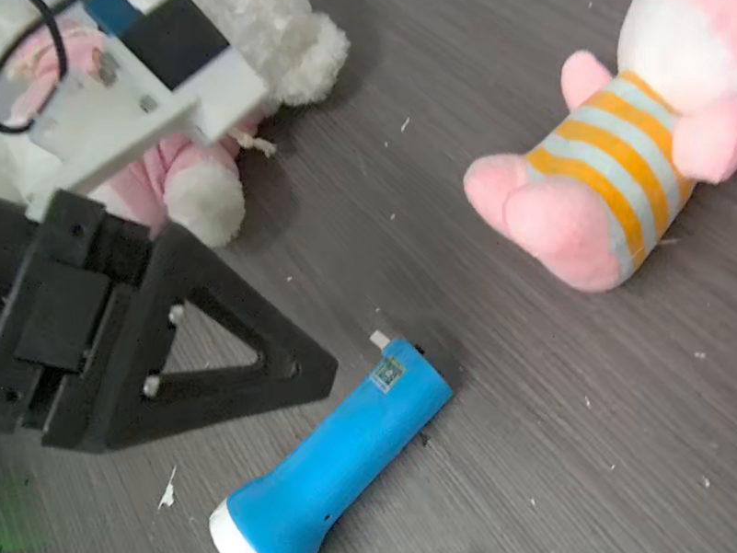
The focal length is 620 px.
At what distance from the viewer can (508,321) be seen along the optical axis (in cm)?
32.1

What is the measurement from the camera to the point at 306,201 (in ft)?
1.416

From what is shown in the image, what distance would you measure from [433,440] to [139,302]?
0.161m

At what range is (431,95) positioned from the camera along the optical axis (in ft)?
1.376

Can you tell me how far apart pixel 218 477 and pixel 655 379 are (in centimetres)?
24.0

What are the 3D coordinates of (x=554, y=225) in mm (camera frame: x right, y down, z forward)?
(77, -20, 244)

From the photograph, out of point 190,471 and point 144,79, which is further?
point 190,471

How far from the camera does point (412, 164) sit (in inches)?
15.81

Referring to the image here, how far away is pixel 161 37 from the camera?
0.247m

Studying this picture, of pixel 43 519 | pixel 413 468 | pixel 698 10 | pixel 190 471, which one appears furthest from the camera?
pixel 43 519

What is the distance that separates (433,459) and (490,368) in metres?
0.050

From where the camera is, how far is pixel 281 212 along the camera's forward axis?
438 millimetres

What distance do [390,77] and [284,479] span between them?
0.265 m

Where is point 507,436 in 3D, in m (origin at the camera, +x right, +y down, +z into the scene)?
(0.069, 0.072, 0.296)

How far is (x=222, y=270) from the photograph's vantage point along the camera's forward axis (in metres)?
0.224

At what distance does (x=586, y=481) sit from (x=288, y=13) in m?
0.328

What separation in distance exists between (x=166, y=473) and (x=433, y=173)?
0.724ft

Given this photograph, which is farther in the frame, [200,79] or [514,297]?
[514,297]

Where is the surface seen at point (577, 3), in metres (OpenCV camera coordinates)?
(0.142, -0.175, 0.395)

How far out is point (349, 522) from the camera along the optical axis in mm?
321

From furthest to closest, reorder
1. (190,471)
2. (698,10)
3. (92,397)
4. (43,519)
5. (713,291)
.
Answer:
(43,519) > (190,471) > (713,291) > (698,10) > (92,397)

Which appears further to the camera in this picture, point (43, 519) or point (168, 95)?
point (43, 519)

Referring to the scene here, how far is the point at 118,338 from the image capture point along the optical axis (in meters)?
0.209
